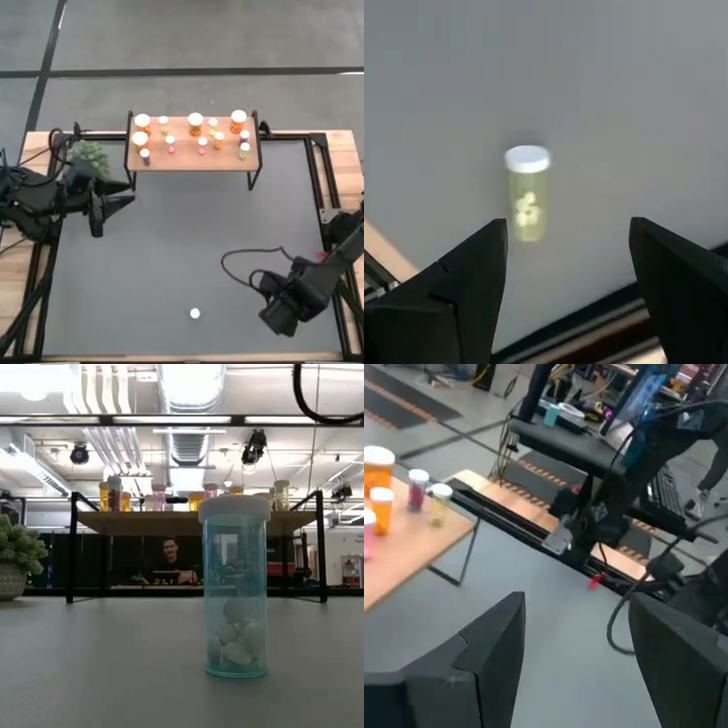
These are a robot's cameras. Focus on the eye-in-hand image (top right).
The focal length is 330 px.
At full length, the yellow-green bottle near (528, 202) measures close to 6.7 centimetres.
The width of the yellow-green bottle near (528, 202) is 2.6 centimetres.
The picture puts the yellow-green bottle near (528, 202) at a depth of 21.4 centimetres.
